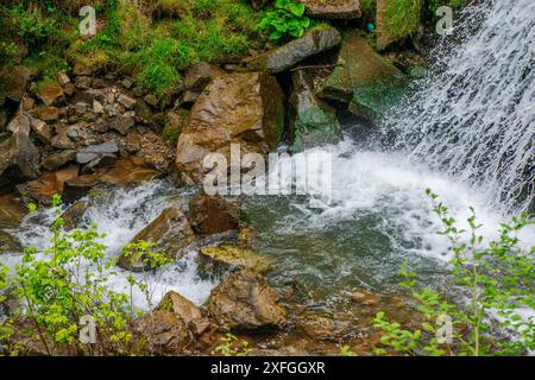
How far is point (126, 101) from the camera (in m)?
9.328
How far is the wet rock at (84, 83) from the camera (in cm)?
939.8
